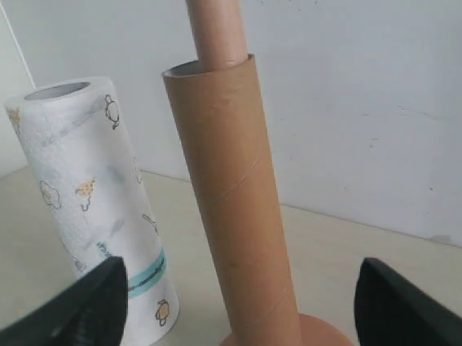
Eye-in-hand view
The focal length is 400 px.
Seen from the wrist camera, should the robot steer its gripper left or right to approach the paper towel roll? Left
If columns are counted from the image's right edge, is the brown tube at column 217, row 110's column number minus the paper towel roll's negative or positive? Negative
